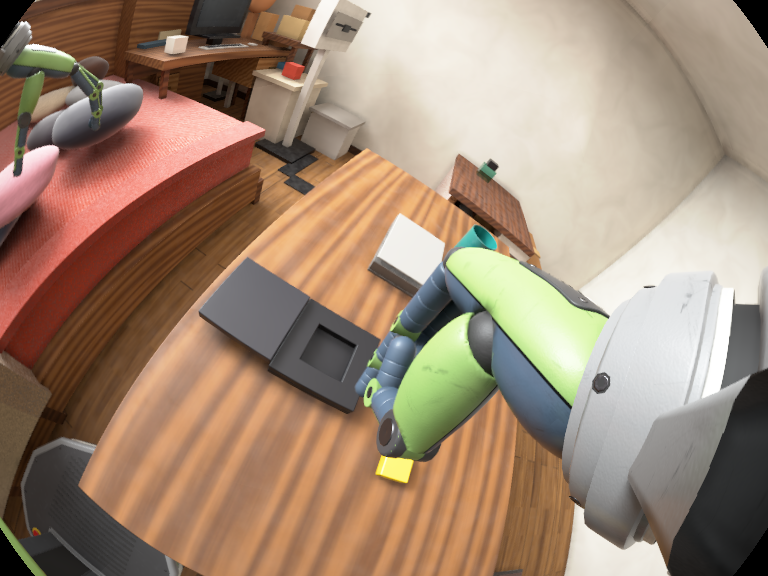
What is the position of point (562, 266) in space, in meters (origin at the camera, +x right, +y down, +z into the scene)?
(2.044, -0.246, 2.658)

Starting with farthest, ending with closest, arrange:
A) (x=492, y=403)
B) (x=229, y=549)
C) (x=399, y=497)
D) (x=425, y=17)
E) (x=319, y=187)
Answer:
(x=425, y=17) > (x=319, y=187) > (x=492, y=403) > (x=399, y=497) > (x=229, y=549)

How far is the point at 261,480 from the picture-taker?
0.274 metres

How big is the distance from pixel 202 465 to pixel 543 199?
2.916m

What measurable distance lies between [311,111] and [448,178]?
56.79 inches

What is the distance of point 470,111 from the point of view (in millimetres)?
1951

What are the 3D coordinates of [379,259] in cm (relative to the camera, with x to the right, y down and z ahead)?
(-0.9, -6.0, 56.8)

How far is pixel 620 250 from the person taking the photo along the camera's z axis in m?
2.241

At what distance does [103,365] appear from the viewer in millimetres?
671

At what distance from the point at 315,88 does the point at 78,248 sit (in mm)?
2200

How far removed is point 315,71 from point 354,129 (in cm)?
72.0

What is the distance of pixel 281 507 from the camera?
0.263m

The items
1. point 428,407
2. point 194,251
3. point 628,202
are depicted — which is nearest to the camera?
point 428,407

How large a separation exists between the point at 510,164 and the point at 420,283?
87.92 inches

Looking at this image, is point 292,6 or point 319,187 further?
point 292,6

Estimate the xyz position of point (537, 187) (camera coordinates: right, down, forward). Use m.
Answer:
(1.471, -0.963, 2.208)

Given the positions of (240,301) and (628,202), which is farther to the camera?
(628,202)

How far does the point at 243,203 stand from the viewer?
1.404 metres

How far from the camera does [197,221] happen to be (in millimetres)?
1045

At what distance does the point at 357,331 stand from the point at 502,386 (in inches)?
15.69

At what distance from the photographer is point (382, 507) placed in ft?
1.049

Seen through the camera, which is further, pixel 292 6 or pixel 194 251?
pixel 292 6

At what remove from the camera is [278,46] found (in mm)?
1536
